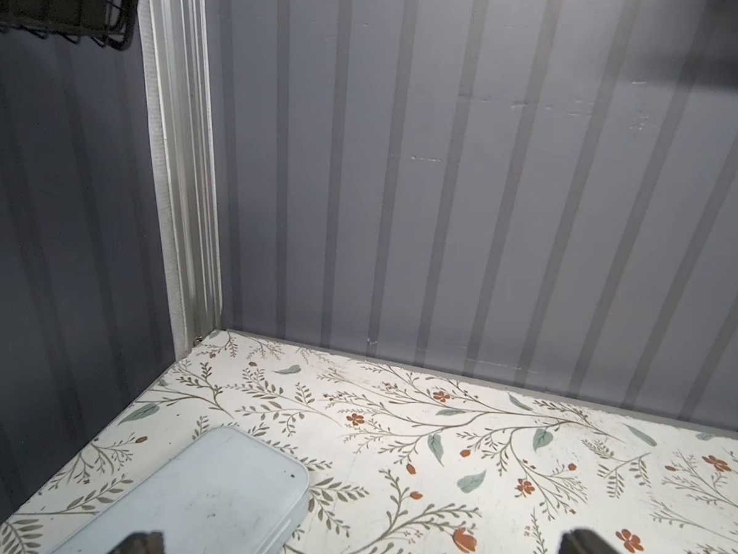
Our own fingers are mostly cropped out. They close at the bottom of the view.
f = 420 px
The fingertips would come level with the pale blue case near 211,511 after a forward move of 4.2in.
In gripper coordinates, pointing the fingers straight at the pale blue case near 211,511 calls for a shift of 3.3in left and 4.5in down.
